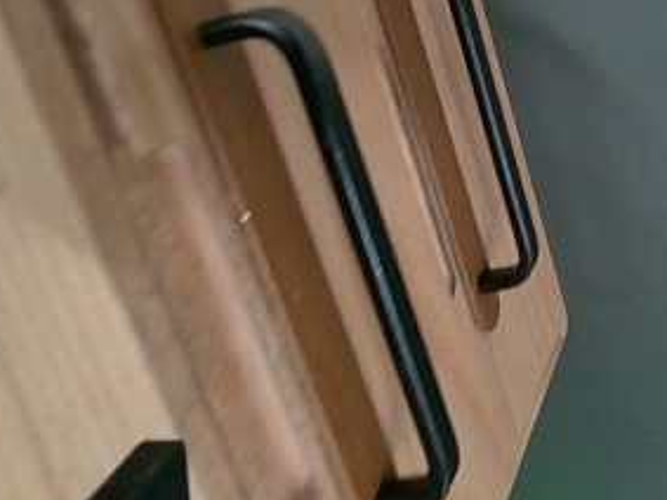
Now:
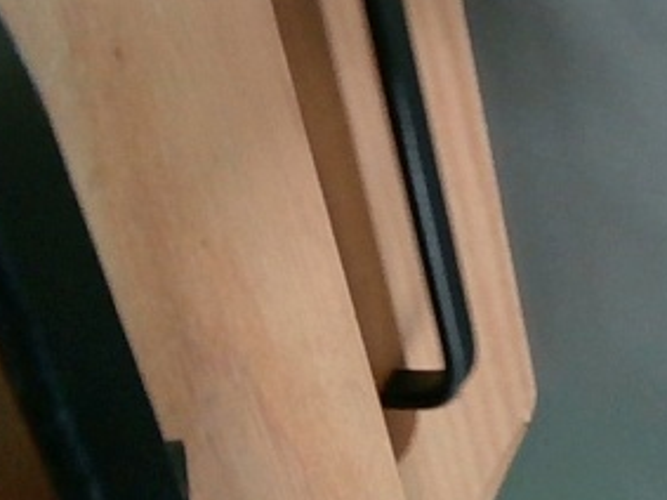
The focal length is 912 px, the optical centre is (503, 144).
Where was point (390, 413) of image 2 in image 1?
[483, 300]
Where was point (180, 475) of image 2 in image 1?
on the gripper
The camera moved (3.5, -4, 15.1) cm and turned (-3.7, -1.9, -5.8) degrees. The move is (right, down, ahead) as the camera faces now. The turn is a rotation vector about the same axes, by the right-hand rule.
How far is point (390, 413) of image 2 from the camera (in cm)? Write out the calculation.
Same point in image 1: (483, 300)
Lens distortion: small
With the camera's turn undone = (483, 300) rotated by (3.7, 1.9, 5.8) degrees = (501, 239)
Disparity in y = 239 − 413 = -174 px
Pixels from centre = 239 − 144 = 95 px
Depth = (focal length × move down − pixels from centre × move ahead) ÷ disparity = (912 × (-4) − 95 × 15.1) ÷ (-174) = (-3648 − 1434.5) ÷ (-174) = -5082.5 ÷ (-174) = 29.2 cm
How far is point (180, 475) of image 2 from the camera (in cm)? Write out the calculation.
Same point in image 1: it moves with the camera, so can't triangulate
Depth by eye ≈ 12.8 cm
